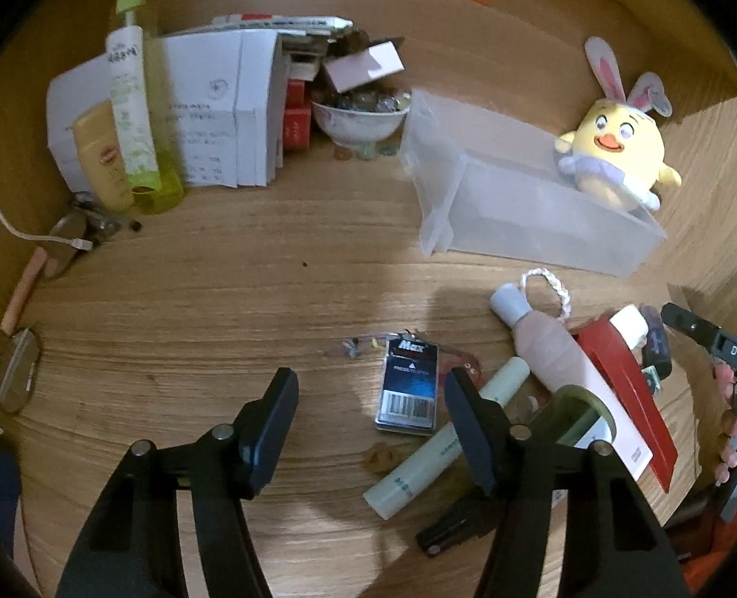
camera-to-pale green tube at (446,443) distance = 4.4 inches
nearer item, the surface at (438,303) vs the pink bottle at (548,344) = The pink bottle at (548,344)
sensor-to-dark blue Max card pack at (409,387) distance = 5.3 inches
the surface at (338,496)/the surface at (405,373) closer to camera = The surface at (338,496)
the surface at (421,550) distance to camera = 3.7 inches
the surface at (538,405) camera distance = 5.3 inches
d(the pink bottle at (548,344), the pale green tube at (446,443)) = 3.3 inches
